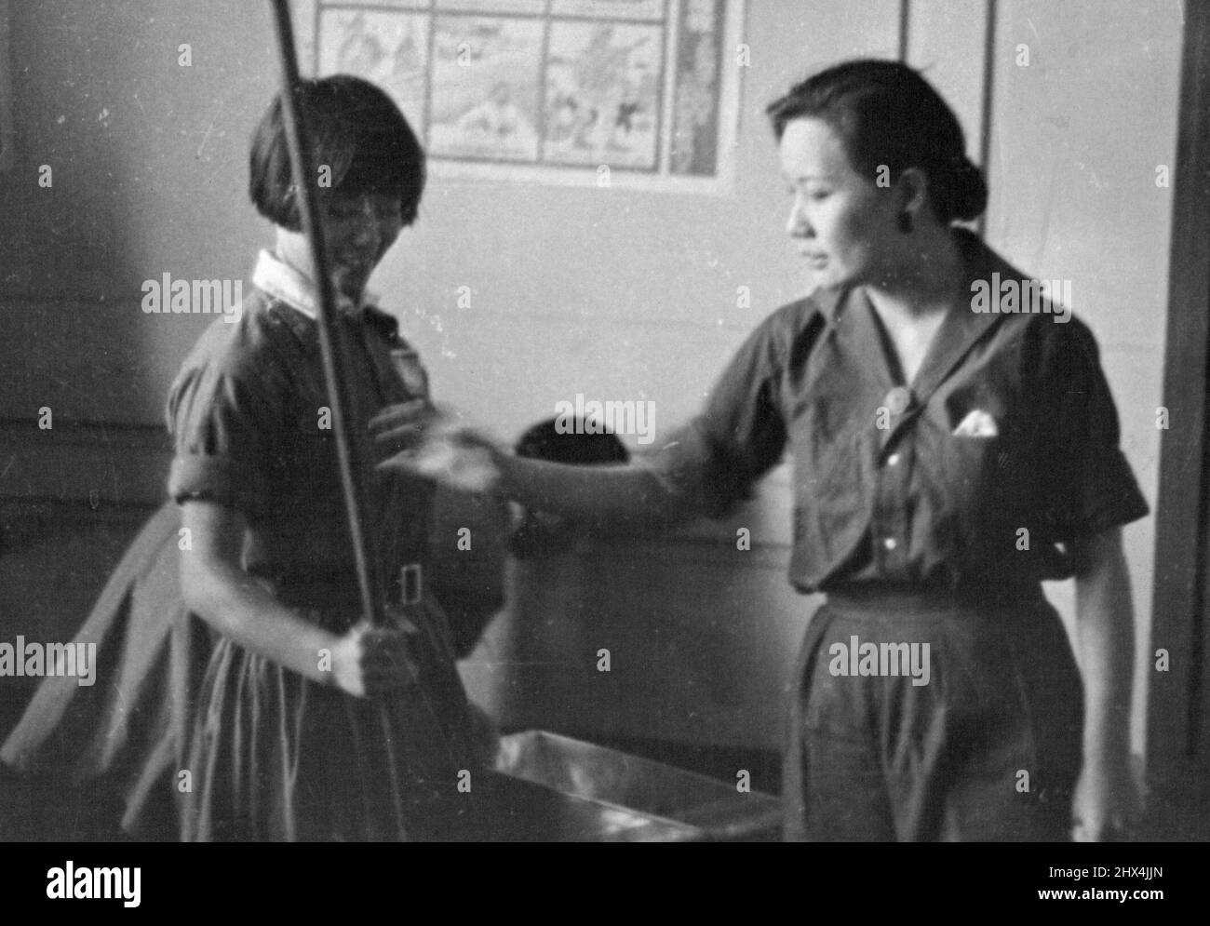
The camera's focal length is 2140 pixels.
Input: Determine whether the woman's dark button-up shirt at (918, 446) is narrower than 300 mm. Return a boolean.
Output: False
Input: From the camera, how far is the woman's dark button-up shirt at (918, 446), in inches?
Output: 82.0 in
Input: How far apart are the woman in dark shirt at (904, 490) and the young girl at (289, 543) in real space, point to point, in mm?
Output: 604 mm
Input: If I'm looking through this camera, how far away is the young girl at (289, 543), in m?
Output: 2.099 m
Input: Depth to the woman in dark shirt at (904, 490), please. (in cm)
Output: 207.8 cm
